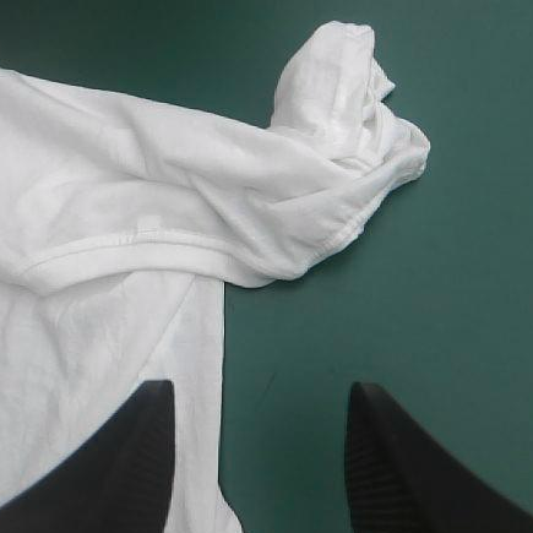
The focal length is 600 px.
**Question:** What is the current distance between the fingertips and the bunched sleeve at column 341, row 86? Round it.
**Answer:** Approximately 30cm.

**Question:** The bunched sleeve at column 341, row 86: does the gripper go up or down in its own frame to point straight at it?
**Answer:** Up.

